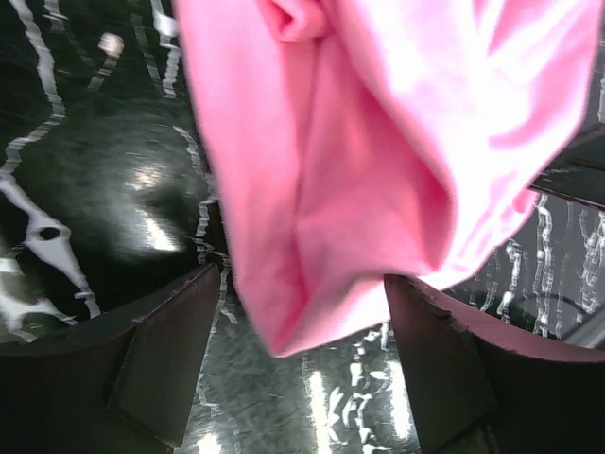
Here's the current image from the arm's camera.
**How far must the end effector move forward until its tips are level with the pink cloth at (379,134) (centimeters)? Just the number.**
4.0

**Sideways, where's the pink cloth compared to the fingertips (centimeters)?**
3.1 to the right

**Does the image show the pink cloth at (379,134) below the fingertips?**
no

